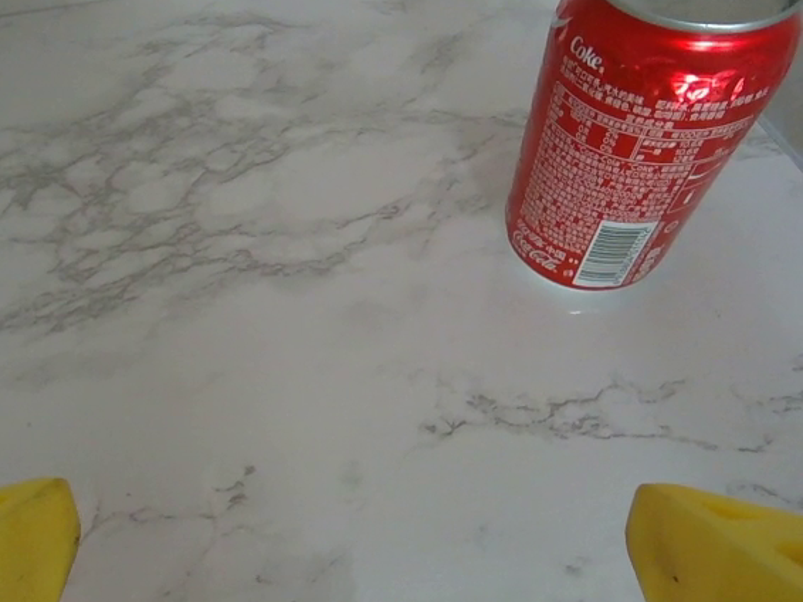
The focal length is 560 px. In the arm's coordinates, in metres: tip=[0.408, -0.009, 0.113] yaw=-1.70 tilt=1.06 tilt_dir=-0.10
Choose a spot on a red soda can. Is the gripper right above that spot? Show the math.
Red soda can: at (671, 43)
Where the gripper would land: (373, 599)
Offset right in the picture ≈ 0.082 m
Offset up in the picture ≈ 0.108 m
Picture right, in the arm's axes = (cos(yaw), sin(yaw)) = (cos(-1.70), sin(-1.70)) = (-0.129, -0.992)
Picture up, in the arm's axes = (-sin(yaw), cos(yaw)) = (0.992, -0.129)
Move = offset right × picture right + offset up × picture up = 0.082 × (-0.129, -0.992) + 0.108 × (0.992, -0.129) = (0.097, -0.095) m
Target = tip + move = (0.408, -0.009) + (0.097, -0.095) = (0.505, -0.104) m
Distance to move = √(0.097² + (-0.095)²) = 0.136 m
Lined up (within 0.02 m)? 0.136 ≥ 0.02, so no
